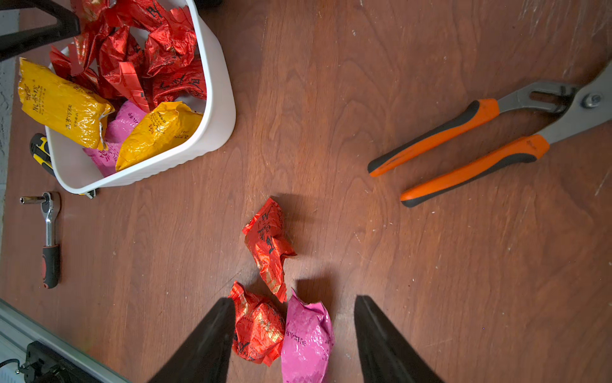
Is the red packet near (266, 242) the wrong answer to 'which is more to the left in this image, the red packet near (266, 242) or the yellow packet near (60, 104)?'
yes
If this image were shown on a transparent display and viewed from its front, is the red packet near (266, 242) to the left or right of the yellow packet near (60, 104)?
right
